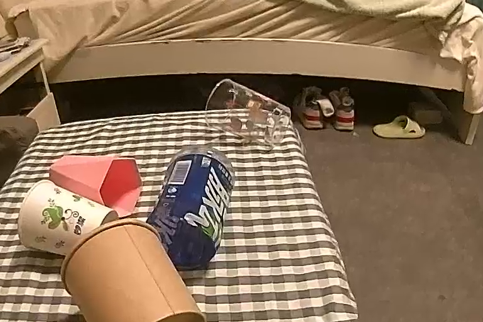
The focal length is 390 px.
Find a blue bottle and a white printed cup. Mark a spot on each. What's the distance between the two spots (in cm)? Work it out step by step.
Blue bottle: at (195, 210), depth ≈ 32.3 cm
White printed cup: at (60, 226), depth ≈ 33.2 cm
Gap in the image plane ≈ 12.3 cm
Depth gap = 33.2 - 32.3 = 0.9 cm
Distance = sqrt(gap in the image plane^2 + depth gap^2) = sqrt(12.3^2 + 0.9^2) = 12.3 cm
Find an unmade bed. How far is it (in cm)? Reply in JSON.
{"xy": [252, 5], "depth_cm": 122.8}
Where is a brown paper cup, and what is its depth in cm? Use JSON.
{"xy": [132, 298], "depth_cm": 24.5}
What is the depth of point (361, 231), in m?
1.09
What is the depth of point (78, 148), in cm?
52.8
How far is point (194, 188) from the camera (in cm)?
34.0
